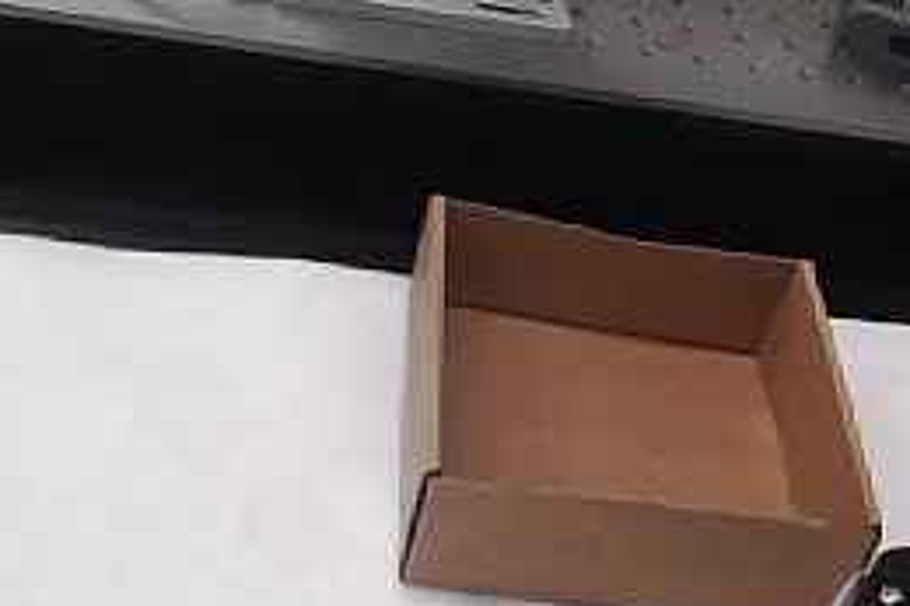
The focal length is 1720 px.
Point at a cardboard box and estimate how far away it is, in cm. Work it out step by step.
Pixel: (631, 439)
Edge pixels: (408, 389), (859, 443)
Span in pixels = sqrt((859 - 408)^2 + (443 - 389)^2) = 454 px
Real span: about 15.8 cm
Distance = focal length * real span / span in pixels = 1720 * 15.8 / 454 = 59.9 cm
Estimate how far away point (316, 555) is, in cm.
56.0
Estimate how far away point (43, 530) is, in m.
0.54
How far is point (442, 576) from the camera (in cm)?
55.7
